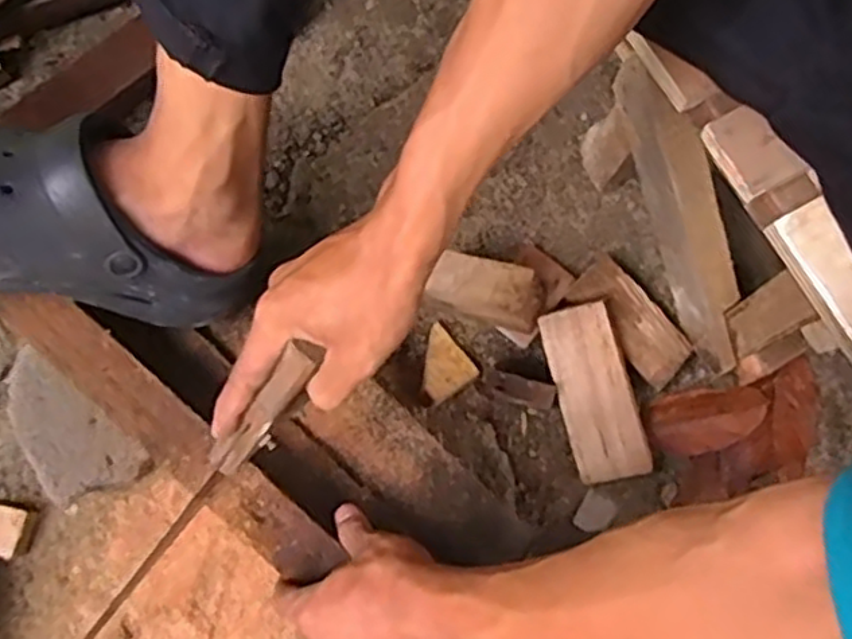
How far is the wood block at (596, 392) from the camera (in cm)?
69.5
